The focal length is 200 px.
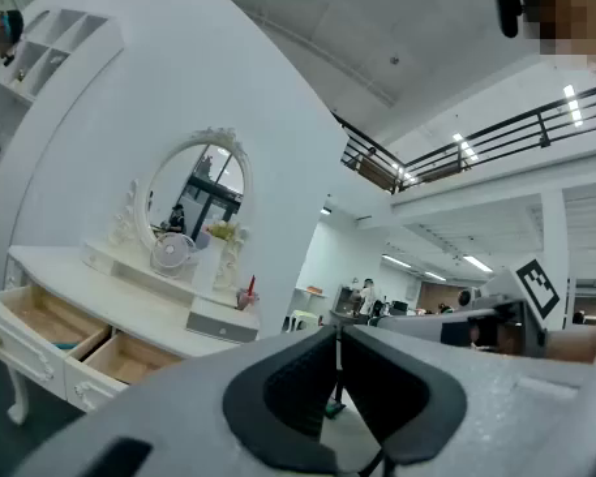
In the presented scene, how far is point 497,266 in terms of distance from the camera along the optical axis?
11.729 ft

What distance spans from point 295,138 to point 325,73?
15.071 feet

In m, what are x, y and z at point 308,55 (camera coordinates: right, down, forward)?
(0.049, -4.466, 3.751)

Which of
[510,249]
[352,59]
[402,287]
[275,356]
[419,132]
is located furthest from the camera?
[402,287]

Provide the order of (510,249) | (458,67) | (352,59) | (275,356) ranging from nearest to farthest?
(275,356) < (458,67) < (510,249) < (352,59)

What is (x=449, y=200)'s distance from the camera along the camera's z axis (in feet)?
6.907

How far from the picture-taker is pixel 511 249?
261.6cm

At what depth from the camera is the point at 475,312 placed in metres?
0.115

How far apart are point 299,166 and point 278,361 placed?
3.715 feet

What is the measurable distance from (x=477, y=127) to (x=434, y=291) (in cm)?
470.3

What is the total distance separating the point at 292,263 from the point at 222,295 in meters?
0.393

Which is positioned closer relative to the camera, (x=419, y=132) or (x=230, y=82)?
(x=230, y=82)

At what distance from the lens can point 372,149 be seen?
11.005 ft

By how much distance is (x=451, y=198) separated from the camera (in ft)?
6.783

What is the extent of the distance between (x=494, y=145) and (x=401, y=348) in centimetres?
370.6

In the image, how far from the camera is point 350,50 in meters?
3.232

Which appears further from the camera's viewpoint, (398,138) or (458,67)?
(398,138)

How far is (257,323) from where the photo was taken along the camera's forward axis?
73.2 centimetres

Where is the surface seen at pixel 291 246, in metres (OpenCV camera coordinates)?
(-0.037, 0.046, 1.085)

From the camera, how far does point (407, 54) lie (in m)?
2.684

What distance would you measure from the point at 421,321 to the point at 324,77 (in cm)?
570.9

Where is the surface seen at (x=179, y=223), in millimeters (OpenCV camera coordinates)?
(-582, -68, 925)

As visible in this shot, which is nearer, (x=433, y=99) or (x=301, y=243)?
(x=301, y=243)
